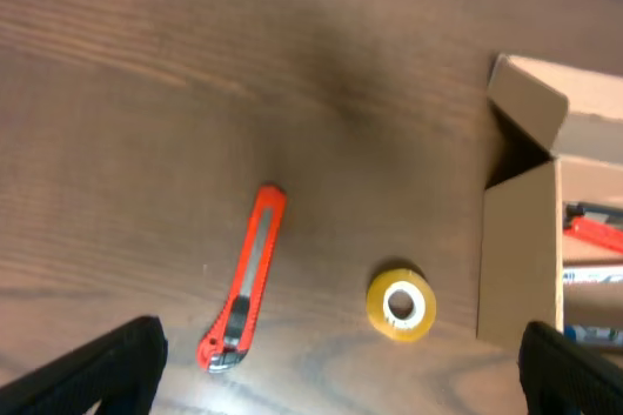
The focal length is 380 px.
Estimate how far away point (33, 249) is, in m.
0.29
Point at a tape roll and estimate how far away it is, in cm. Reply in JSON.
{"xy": [401, 306], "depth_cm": 32.4}
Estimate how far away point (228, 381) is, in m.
0.29
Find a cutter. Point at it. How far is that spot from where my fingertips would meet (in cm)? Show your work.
Where the fingertips would meet: at (336, 339), depth ≈ 9.5 cm
Cutter: at (243, 280), depth ≈ 30.0 cm
Ahead = object depth - fingertip depth = 30.0 - 9.5 = 20.5 cm
Right of the fingertips ≈ -7.5 cm
Down from the fingertips ≈ 2.6 cm
Distance = √(ahead² + right² + down²) = √(20.5² + (-7.5)² + 2.6²) = 22.0 cm
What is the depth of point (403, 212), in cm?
34.1
